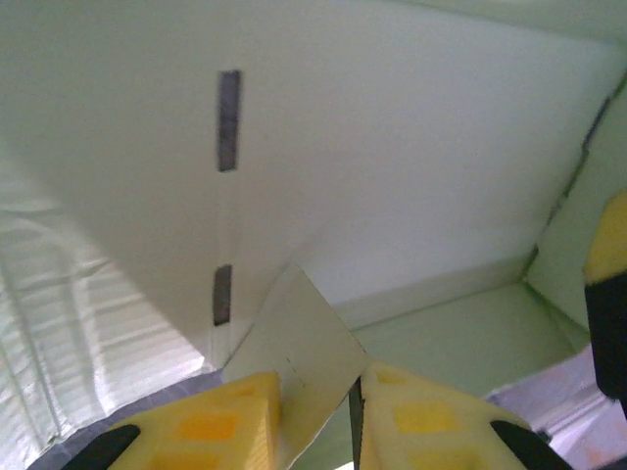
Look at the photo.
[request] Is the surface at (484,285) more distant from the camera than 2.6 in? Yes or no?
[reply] Yes
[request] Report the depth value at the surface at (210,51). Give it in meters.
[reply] 0.068 m
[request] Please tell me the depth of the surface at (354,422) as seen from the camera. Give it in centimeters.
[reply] 8.5 cm
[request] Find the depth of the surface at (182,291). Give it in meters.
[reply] 0.091 m
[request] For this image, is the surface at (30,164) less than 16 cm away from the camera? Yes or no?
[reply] Yes
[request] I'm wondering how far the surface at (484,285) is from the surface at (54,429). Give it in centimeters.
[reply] 15.9 cm
